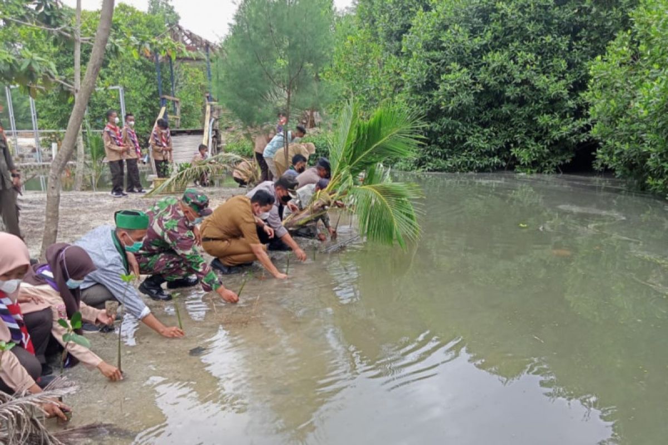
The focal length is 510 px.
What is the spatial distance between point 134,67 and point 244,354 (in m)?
22.4

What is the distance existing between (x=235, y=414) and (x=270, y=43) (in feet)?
24.2

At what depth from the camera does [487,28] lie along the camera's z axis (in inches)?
485

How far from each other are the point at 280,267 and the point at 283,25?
16.2 feet

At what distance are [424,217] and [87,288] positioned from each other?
209 inches

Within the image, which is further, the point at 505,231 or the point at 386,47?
the point at 386,47

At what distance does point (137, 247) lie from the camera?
3.89 meters

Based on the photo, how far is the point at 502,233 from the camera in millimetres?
6699

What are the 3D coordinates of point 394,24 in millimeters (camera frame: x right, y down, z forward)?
(1893, -6219, 15938)

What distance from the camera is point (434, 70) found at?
12891mm

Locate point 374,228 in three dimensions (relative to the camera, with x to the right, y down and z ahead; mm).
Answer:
(421, 60, 5238)

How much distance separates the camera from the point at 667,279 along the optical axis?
4.71 metres

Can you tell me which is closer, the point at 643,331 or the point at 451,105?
the point at 643,331

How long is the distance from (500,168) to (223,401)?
12016 mm

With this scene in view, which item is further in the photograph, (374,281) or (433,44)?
(433,44)

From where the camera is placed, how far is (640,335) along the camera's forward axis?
3598 mm

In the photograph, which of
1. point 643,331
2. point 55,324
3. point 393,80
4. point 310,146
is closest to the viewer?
point 55,324

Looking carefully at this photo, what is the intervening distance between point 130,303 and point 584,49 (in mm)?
11909

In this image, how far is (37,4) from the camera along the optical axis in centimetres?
573

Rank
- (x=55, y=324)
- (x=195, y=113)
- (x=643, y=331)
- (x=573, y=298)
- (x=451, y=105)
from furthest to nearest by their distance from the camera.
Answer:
(x=195, y=113)
(x=451, y=105)
(x=573, y=298)
(x=643, y=331)
(x=55, y=324)

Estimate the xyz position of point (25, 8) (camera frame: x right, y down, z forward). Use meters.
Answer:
(-3.50, -2.43, 5.78)

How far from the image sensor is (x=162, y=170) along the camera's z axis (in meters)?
11.5

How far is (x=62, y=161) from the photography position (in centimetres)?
395
